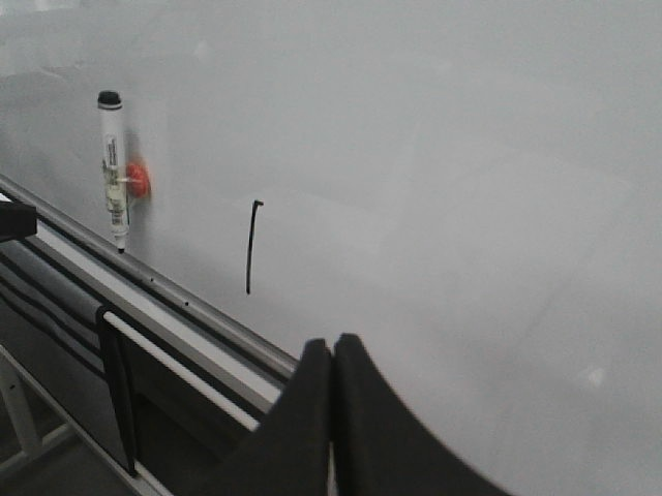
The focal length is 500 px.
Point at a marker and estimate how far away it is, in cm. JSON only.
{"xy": [109, 100], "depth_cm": 36.1}
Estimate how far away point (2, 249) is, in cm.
67.8
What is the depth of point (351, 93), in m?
0.255
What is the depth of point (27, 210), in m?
0.395
